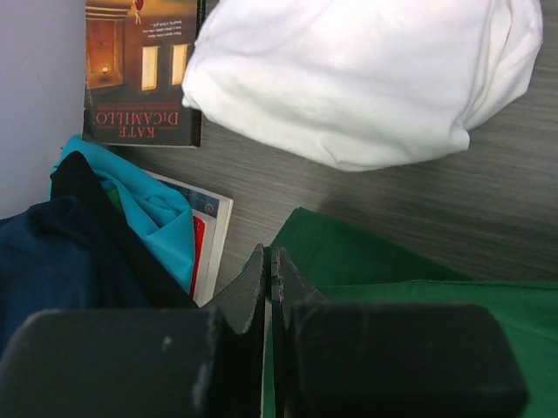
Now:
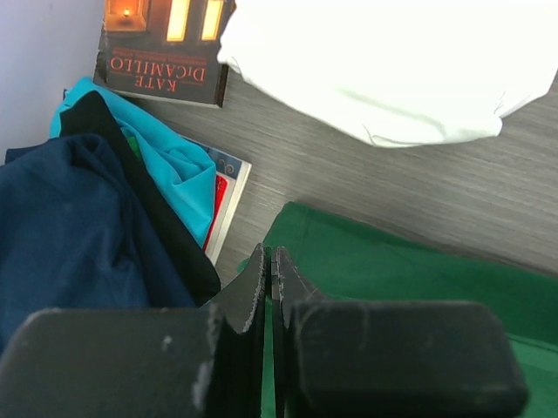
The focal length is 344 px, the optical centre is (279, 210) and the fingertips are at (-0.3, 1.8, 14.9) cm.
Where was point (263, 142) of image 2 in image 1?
[242, 176]
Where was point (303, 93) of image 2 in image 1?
[265, 125]
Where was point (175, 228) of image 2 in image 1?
[157, 275]
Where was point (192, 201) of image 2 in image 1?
[170, 247]
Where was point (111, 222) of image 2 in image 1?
[85, 281]
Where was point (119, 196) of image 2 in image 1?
[91, 255]
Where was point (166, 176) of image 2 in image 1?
[143, 225]
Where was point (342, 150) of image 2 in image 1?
[317, 176]
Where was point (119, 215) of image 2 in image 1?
[93, 273]
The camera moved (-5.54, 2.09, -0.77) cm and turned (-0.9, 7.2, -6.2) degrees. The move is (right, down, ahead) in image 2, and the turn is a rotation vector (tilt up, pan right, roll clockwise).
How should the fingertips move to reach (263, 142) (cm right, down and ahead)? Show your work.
Same point in image 1: (242, 176)
Lens distortion: small
Without the rotation = (242, 176) rotated by (0.9, -7.2, 6.2) degrees = (202, 163)
Parallax in x = 202 - 263 = -61 px
Pixels from centre = 202 - 279 = -77 px
Depth = (focal length * move right - pixels from centre * move ahead) / parallax = (344 * (-5.54) - (-77) * (-0.77)) / (-61) = (-1905.76 - 59.29) / (-61) = -1965.05 / (-61) = 32.2 cm
Right of the camera = (x - centre x) * depth / focal length = (263 - 279) * 32.2 / 344 = -1.5 cm
Down from the camera = (y - centre y) * depth / focal length = (142 - 210) * 32.2 / 344 = -6.4 cm
Offset = (right, down, depth) - fingertips = (-1.5, -6.4, 32.2) - (-0.3, 1.8, 14.9) = (-1.2, -8.2, 17.3) cm
Is that point where the fingertips would close? no
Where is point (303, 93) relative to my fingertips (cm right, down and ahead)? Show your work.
Same point in image 1: (265, 125)
Lens distortion: small
Without the rotation = (265, 125) rotated by (0.9, -7.2, 6.2) degrees = (231, 115)
Parallax in x = 231 - 303 = -72 px
Pixels from centre = 231 - 279 = -48 px
Depth = (focal length * move right - pixels from centre * move ahead) / parallax = (344 * (-5.54) - (-48) * (-0.77)) / (-72) = (-1905.76 - 36.96) / (-72) = -1942.72 / (-72) = 27.0 cm
Right of the camera = (x - centre x) * depth / focal length = (303 - 279) * 27.0 / 344 = 1.9 cm
Down from the camera = (y - centre y) * depth / focal length = (93 - 210) * 27.0 / 344 = -9.2 cm
Offset = (right, down, depth) - fingertips = (1.9, -9.2, 27.0) - (-0.3, 1.8, 14.9) = (2.2, -11.0, 12.1) cm
Is that point where the fingertips would close? no
